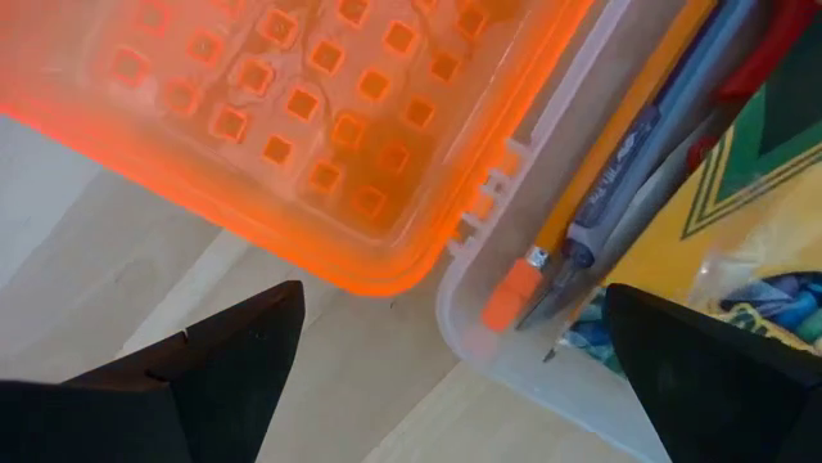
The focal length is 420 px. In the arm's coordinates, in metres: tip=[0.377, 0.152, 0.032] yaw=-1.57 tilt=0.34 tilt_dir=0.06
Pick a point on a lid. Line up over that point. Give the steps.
Lid: at (312, 117)
Spot straight below the gripper: (446, 290)
Error right in the picture ≈ -0.044 m
Error up in the picture ≈ 0.058 m
Picture right, in the arm's axes = (cos(yaw), sin(yaw)) = (cos(-1.57), sin(-1.57)) = (0.001, -1.000)
Picture up, in the arm's axes = (-sin(yaw), cos(yaw)) = (1.000, 0.001)
Move = error right * picture right + error up * picture up = -0.044 * (0.001, -1.000) + 0.058 * (1.000, 0.001) = (0.058, 0.044) m
New position = tip + move = (0.377, 0.152) + (0.058, 0.044) = (0.435, 0.196) m
Length of the move = sqrt(0.058^2 + 0.044^2) = 0.073 m
Already lined up (within 0.02 m)? 0.073 >= 0.02, so no
